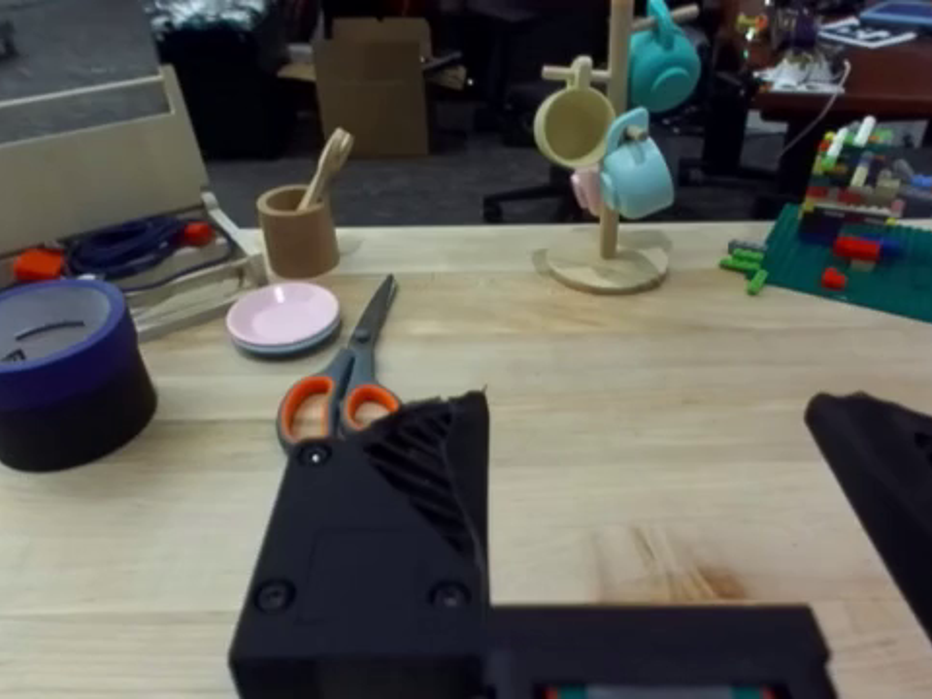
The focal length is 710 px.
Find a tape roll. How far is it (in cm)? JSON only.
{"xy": [70, 408], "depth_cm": 39.2}
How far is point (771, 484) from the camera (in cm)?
39.6
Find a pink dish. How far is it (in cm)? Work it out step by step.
Location: (282, 313)
Edges: (228, 313), (336, 313)
Apparent size = 336 - 228 = 108 px
True size ≈ 7.9 cm
Depth = focal length * true size / apparent size = 710 * 7.9 / 108 = 51.9 cm
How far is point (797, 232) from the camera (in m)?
0.625
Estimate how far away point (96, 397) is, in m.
0.400
